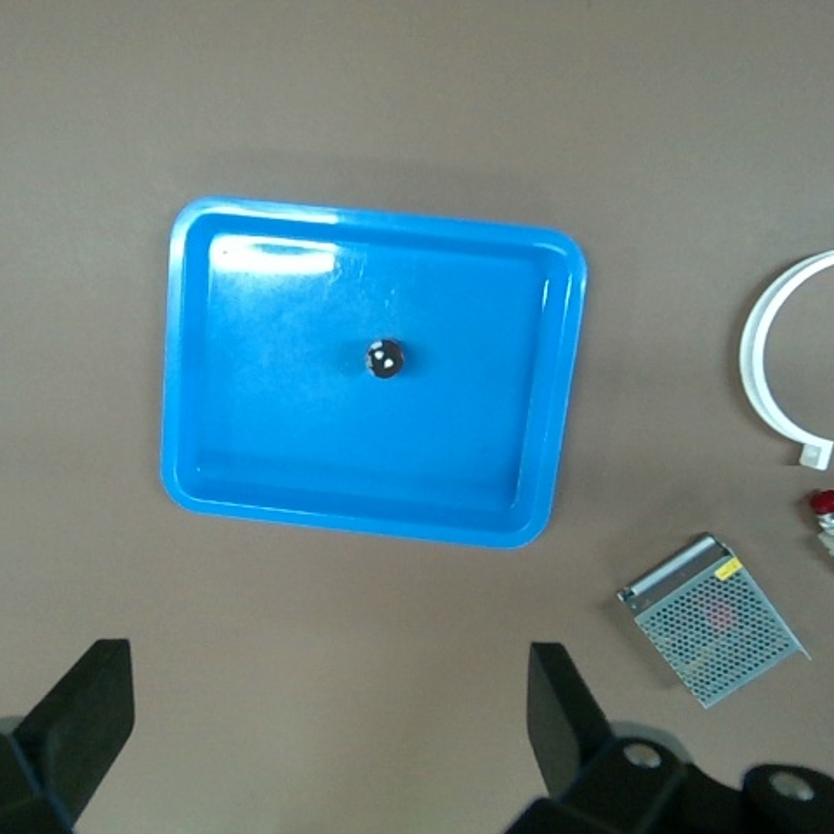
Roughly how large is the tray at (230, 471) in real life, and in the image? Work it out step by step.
Real size ≈ 33.6 cm
Edges: (166, 349), (569, 394)
Size in pixels = √((569 - 166)² + (394 - 349)²) = 406 px
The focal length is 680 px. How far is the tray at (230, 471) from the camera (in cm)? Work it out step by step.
Depth = focal length · real size / size in pixels = 680 · 33.6 / 406 = 56.3 cm
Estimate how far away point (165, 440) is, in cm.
58.0
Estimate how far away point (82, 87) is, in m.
0.546
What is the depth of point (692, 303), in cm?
55.7
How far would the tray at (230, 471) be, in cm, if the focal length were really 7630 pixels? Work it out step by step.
Depth = focal length · real size / size in pixels = 7630 · 33.6 / 406 = 631.4 cm
